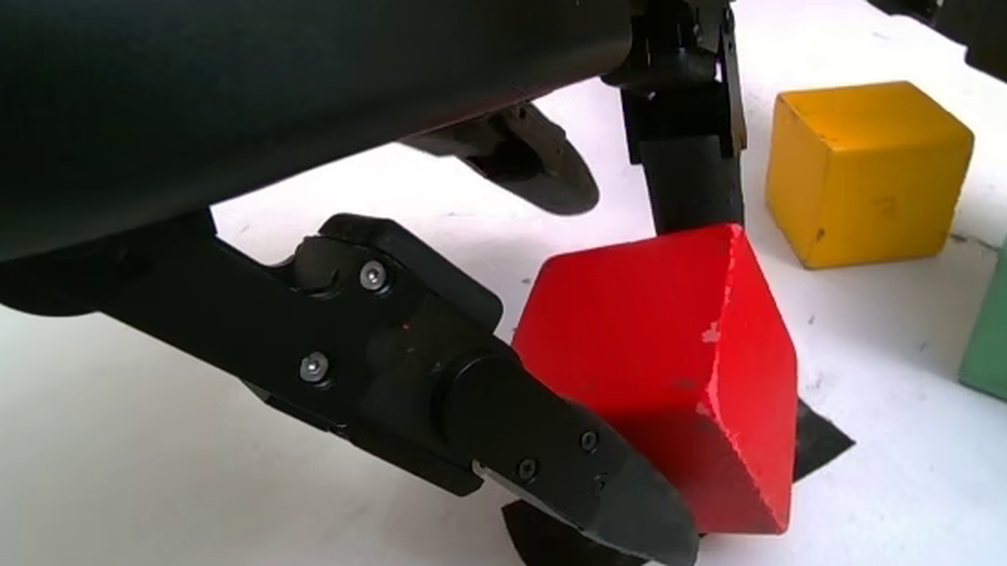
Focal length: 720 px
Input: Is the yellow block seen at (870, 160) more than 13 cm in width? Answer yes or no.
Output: No
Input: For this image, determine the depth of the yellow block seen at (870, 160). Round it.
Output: 22 cm
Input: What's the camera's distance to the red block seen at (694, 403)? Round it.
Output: 12 cm
